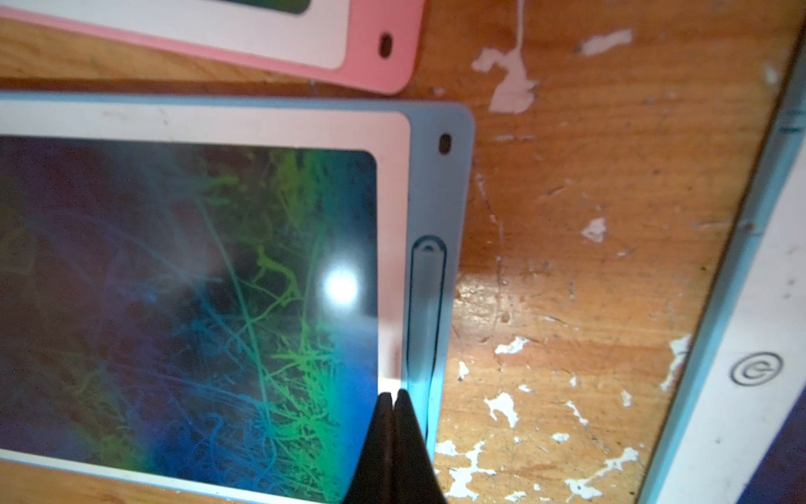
The camera is separated from the stylus at <425, 305> by 9.1 cm.
The off-center distance of the stylus at <425, 305> from the gripper centerline is 0.9 cm to the right.
Pointing the TCP at the stylus at <425, 305> means moving it in the image up.
